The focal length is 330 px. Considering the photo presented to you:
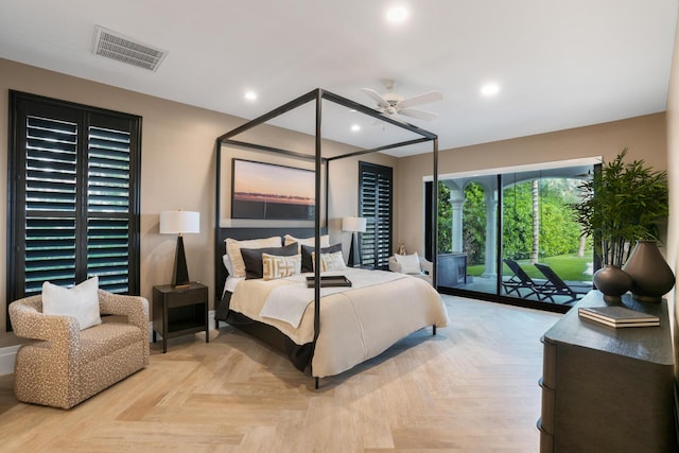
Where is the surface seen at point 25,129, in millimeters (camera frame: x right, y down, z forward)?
(-2814, -867, 2979)

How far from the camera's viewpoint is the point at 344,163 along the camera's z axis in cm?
575

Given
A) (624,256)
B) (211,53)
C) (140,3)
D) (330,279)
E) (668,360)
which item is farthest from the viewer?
(624,256)

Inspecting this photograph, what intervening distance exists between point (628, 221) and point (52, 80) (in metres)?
6.15

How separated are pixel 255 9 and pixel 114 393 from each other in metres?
3.03

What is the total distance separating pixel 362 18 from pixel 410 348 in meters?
3.08

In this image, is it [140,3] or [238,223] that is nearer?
[140,3]

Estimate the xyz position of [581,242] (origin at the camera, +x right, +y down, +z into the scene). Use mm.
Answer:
(3610, 237, 4941)

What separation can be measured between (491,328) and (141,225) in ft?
14.3

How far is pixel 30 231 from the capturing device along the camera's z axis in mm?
3008

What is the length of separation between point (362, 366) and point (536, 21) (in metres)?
3.09

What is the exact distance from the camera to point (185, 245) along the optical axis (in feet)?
13.0

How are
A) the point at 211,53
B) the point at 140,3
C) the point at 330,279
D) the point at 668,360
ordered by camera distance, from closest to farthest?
the point at 668,360 → the point at 140,3 → the point at 211,53 → the point at 330,279

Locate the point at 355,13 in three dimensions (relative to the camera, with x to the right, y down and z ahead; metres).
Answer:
(0.11, -1.44, 2.24)

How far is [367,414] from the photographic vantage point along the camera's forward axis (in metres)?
2.35

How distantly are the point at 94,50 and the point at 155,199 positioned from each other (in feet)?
5.01

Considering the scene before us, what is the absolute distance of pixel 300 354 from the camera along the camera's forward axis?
9.12ft

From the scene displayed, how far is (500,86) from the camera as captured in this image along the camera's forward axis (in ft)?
11.1

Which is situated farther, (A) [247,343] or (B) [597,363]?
(A) [247,343]

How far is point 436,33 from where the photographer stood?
2.46m

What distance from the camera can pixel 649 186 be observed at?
12.1ft

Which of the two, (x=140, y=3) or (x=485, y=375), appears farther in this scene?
(x=485, y=375)

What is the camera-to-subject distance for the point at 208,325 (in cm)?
369
